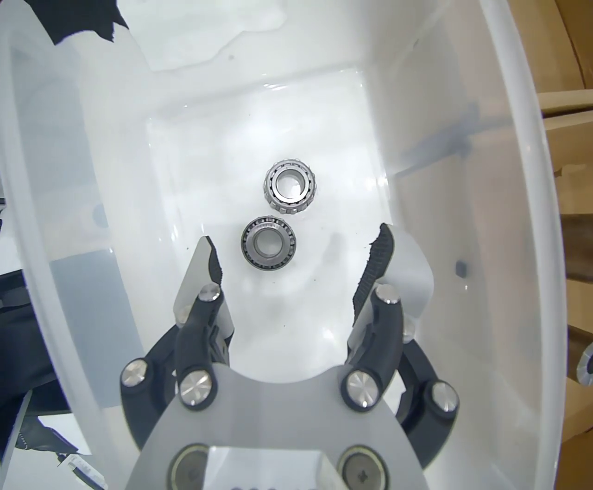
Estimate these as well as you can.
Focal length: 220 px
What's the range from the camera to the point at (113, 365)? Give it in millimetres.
172 millimetres
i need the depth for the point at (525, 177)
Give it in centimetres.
7.5 centimetres
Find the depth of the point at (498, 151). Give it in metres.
0.082 metres
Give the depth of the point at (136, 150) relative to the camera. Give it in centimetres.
16.2 centimetres
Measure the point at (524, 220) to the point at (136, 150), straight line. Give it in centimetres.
22.9 centimetres
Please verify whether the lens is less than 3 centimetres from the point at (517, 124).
no
